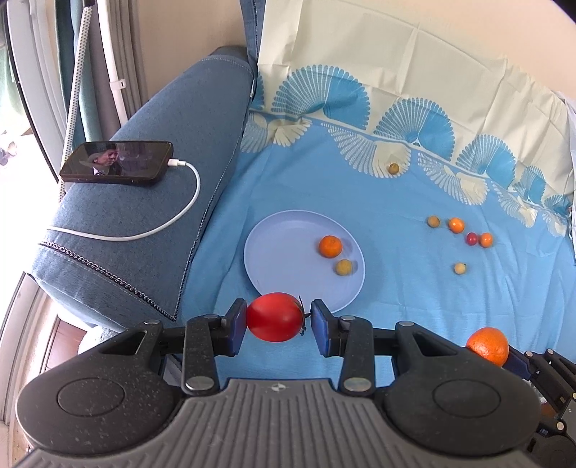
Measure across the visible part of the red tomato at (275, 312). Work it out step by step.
True size ≈ 2.6 cm
Opposite edges: (275, 292), (275, 341)
Apparent size = 341 − 292 = 49 px
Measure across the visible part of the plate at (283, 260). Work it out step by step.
True size ≈ 19.3 cm
Opposite edges: (247, 238), (363, 281)
Apparent size = √((363 − 247)² + (281 − 238)²) = 124 px
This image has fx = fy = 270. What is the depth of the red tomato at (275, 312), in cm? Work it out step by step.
Distance from the camera = focal length × true size / apparent size = 270 × 2.6 / 49 = 14.3 cm
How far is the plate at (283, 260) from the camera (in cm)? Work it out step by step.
Distance from the camera = focal length × true size / apparent size = 270 × 19.3 / 124 = 42.0 cm
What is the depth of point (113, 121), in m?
0.654
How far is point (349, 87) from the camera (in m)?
0.577
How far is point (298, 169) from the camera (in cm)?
54.6
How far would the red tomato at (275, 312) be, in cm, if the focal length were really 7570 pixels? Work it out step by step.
Distance from the camera = focal length × true size / apparent size = 7570 × 2.6 / 49 = 401.7 cm
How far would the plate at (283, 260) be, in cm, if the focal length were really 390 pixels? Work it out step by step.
Distance from the camera = focal length × true size / apparent size = 390 × 19.3 / 124 = 60.7 cm
